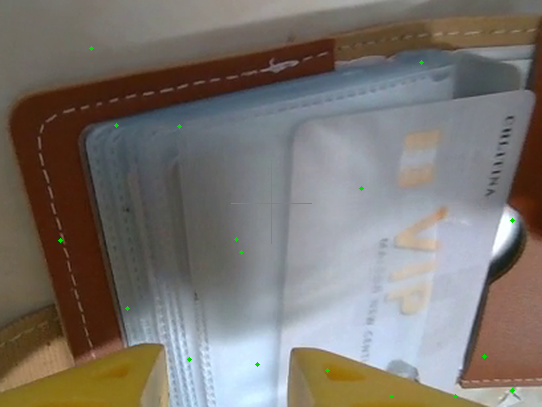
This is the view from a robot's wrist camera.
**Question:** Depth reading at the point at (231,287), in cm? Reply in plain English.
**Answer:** About 9.7 cm from the camera.

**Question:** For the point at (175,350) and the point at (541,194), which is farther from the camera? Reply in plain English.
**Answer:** The point at (541,194) is deeper.

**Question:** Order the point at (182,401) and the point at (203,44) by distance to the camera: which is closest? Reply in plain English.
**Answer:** The point at (203,44) sits closer.

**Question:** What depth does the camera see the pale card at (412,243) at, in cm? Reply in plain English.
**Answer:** I'd estimate 11.1 cm.

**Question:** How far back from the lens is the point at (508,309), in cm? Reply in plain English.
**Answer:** It's roughly 13.8 cm from the lens.

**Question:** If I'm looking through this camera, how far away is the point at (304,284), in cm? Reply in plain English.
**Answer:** The depth is 10.4 cm.

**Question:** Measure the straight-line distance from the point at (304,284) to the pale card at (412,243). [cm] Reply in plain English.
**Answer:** 2.5 cm

